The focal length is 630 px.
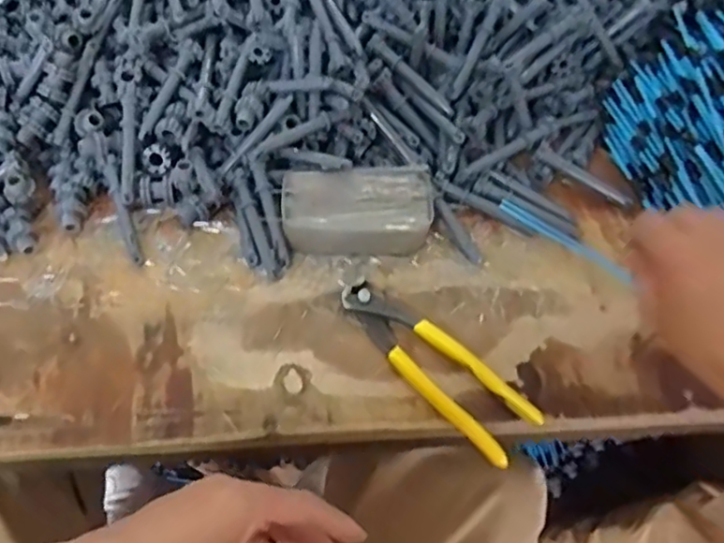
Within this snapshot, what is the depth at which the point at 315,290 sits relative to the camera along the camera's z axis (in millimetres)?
501

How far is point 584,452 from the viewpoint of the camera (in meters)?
1.04

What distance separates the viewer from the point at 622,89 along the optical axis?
0.59m

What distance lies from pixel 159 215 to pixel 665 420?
1.398 ft

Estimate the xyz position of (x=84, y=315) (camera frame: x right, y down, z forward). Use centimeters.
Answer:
(-21.2, 3.4, 46.6)

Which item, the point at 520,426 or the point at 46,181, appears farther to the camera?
the point at 46,181

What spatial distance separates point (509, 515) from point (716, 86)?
1.315ft

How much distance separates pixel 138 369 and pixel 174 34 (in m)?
0.29

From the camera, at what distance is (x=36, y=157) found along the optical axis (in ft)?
1.69

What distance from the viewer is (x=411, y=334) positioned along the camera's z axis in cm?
48.7

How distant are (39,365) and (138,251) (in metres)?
0.11

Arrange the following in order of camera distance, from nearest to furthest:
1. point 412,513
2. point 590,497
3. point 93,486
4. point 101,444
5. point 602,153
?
1. point 101,444
2. point 93,486
3. point 412,513
4. point 602,153
5. point 590,497

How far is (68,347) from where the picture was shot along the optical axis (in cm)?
45.1

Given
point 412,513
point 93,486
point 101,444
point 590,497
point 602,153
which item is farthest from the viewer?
point 590,497

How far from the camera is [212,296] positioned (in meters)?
0.49

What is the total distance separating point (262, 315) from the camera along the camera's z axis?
0.48m

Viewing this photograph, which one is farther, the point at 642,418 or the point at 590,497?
the point at 590,497

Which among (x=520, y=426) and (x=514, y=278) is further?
(x=514, y=278)

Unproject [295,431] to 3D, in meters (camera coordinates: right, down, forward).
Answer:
(-0.047, 0.112, 0.440)

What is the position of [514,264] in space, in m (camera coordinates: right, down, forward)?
(0.125, -0.006, 0.528)

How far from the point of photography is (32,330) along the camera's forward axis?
17.92 inches

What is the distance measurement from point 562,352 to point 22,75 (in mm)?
502

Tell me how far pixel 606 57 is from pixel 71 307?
20.69 inches
